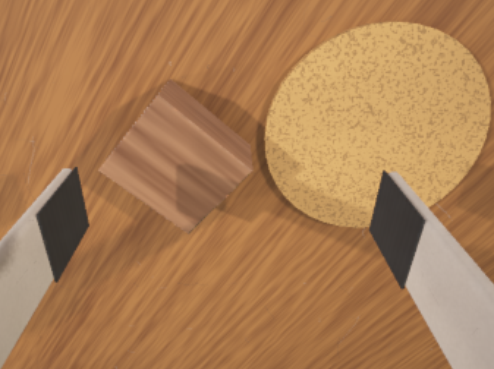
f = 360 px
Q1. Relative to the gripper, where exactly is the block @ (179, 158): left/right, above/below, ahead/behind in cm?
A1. It needs 1.9 centimetres left, 0.0 centimetres up and 2.8 centimetres forward.

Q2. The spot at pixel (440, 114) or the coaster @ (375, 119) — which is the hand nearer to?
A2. Pretty sure it's the coaster @ (375, 119).

